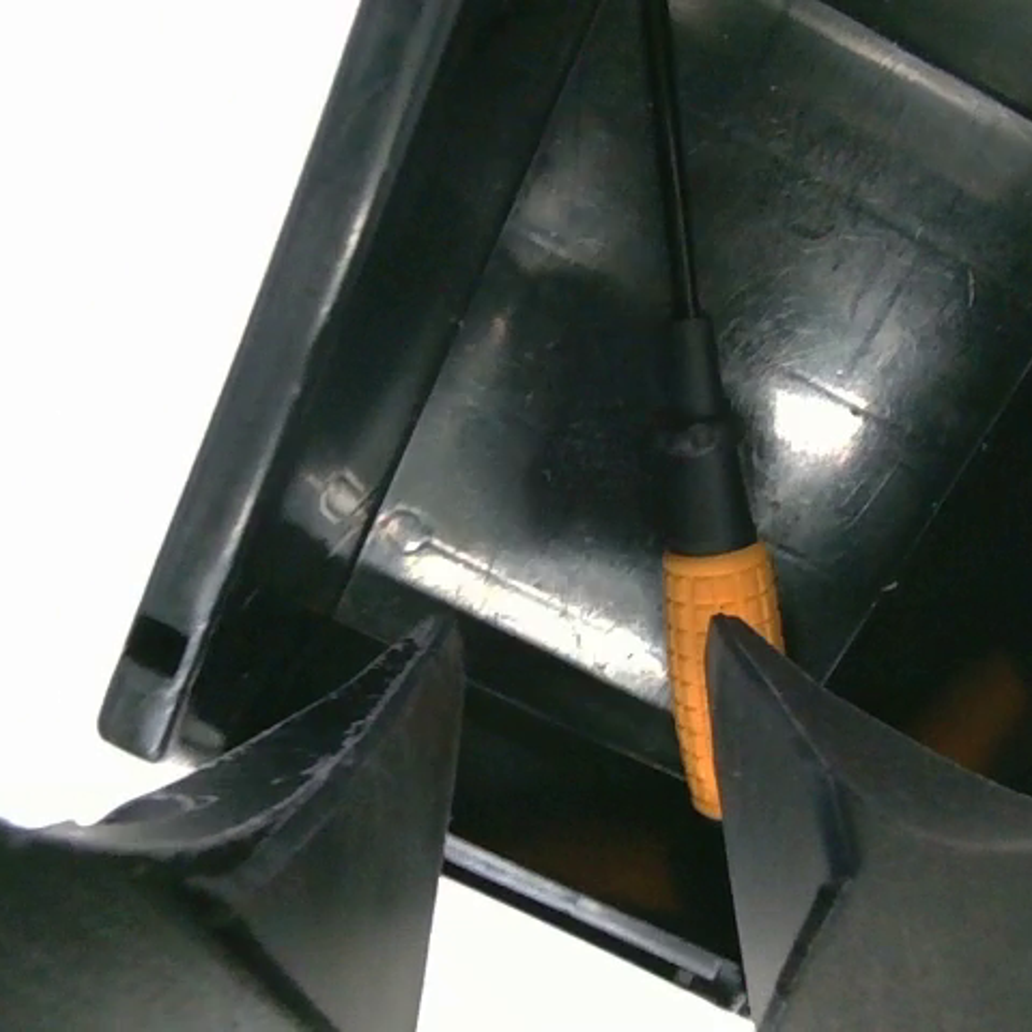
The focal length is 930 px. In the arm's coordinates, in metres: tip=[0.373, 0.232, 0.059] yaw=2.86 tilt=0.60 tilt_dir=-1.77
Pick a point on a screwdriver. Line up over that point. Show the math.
Screwdriver: pixel (723, 585)
Going straight down, the gripper lands at: (602, 546)
Error right in the image ~ 0.025 m
Error up in the image ~ -0.006 m
Image right, in the arm's axes = (cos(yaw), sin(yaw)) = (cos(2.86), sin(2.86)) = (-0.961, 0.278)
Image up, in the arm's axes = (-sin(yaw), cos(yaw)) = (-0.278, -0.961)
Move = error right * image right + error up * image up = 0.025 * (-0.961, 0.278) + (-0.006) * (-0.278, -0.961) = (-0.022, 0.013) m
Target = tip + move = (0.373, 0.232) + (-0.022, 0.013) = (0.351, 0.245) m
Length of the move = sqrt((-0.022)**2 + 0.013**2) = 0.026 m
Lined up to begin with (within 0.02 m)? 0.026 >= 0.02, so no
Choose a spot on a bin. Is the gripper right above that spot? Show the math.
Bin: pixel (908, 259)
Going straight down, the gripper lands at: (602, 546)
Error right in the image ~ 0.057 m
Error up in the image ~ 0.057 m
Image right, in the arm's axes = (cos(yaw), sin(yaw)) = (cos(2.86), sin(2.86)) = (-0.961, 0.278)
Image up, in the arm's axes = (-sin(yaw), cos(yaw)) = (-0.278, -0.961)
Move = error right * image right + error up * image up = 0.057 * (-0.961, 0.278) + 0.057 * (-0.278, -0.961) = (-0.071, -0.039) m
Target = tip + move = (0.373, 0.232) + (-0.071, -0.039) = (0.302, 0.193) m
Length of the move = sqrt((-0.071)**2 + (-0.039)**2) = 0.081 m
Lined up (within 0.02 m)? 0.081 >= 0.02, so no
